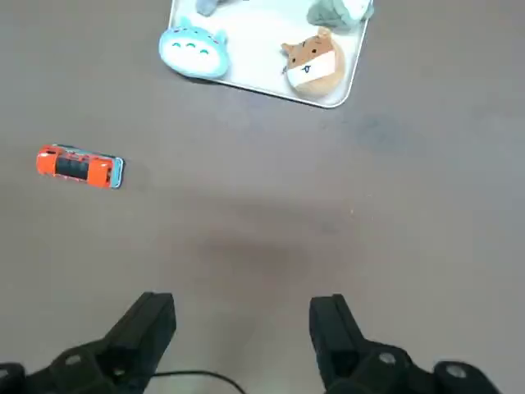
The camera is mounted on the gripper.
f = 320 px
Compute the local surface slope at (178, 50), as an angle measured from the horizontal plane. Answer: 19 degrees.
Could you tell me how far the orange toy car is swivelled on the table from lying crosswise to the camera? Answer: 15 degrees.
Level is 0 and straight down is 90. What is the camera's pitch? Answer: 80 degrees.
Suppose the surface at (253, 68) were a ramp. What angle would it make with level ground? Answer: 0 degrees.
